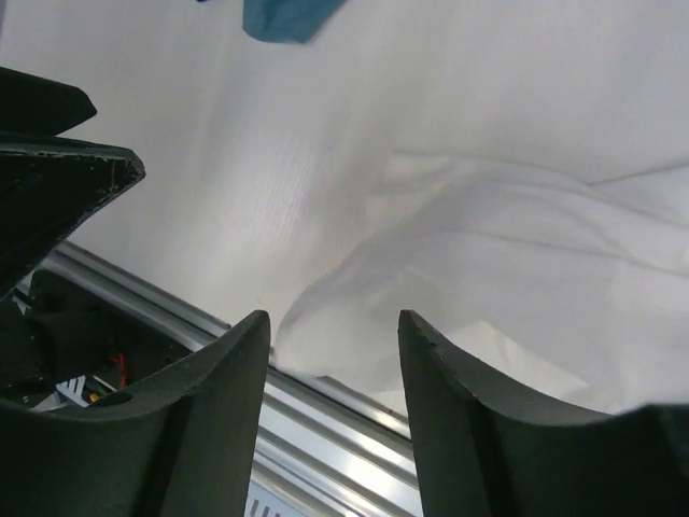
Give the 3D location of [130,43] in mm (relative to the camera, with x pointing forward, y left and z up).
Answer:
(382, 196, 200)

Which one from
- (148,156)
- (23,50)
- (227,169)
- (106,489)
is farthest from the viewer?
(23,50)

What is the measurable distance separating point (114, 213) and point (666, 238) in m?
0.440

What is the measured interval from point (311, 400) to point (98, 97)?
34.6 cm

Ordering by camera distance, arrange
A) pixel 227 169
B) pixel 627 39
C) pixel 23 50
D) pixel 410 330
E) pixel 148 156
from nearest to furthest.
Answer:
pixel 410 330, pixel 627 39, pixel 227 169, pixel 148 156, pixel 23 50

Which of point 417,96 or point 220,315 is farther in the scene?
point 220,315

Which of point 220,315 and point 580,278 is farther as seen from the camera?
point 220,315

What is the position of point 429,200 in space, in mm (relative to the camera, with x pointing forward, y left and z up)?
(294, -59, 43)

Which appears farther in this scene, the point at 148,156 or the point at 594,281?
the point at 148,156

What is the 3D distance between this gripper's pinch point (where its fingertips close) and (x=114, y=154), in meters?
0.102

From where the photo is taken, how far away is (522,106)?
27.0 centimetres

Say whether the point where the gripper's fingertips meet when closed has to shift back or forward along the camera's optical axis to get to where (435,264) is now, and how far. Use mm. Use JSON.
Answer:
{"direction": "forward", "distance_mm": 146}

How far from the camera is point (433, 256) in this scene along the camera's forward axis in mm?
295

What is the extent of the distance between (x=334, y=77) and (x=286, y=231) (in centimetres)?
12.2

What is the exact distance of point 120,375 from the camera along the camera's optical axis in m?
0.403

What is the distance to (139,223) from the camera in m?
0.392

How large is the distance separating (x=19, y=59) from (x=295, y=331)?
1.353 feet

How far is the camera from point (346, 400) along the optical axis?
0.328 meters

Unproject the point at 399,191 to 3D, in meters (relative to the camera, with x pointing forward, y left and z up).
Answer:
(0.301, -0.040, 0.051)

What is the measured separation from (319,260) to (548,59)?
205 mm

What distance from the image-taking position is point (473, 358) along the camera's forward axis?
10.1 centimetres

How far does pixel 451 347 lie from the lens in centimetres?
10.9

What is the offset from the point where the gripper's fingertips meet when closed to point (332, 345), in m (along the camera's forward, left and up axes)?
(0.180, 0.006, -0.044)

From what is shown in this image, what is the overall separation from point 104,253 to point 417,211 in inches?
12.16

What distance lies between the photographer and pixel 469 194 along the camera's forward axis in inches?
11.17

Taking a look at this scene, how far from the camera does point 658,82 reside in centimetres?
24.4

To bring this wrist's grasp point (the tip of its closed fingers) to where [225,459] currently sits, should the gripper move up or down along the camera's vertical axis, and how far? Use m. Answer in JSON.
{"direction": "down", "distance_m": 0.024}
